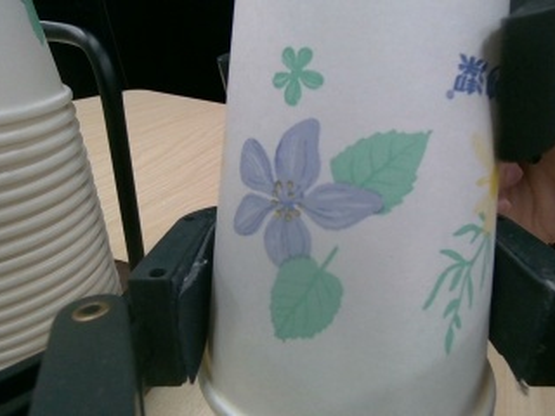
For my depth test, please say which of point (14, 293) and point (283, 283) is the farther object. point (14, 293)
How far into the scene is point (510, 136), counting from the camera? 6.1 cm
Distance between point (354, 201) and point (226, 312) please 2.8 cm
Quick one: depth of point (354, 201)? 5.1 cm
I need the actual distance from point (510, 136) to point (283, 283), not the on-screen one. 4.6 cm
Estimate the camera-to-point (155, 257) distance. 6.7 cm
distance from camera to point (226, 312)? 6.2 cm
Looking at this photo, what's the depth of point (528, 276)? 5.8 cm
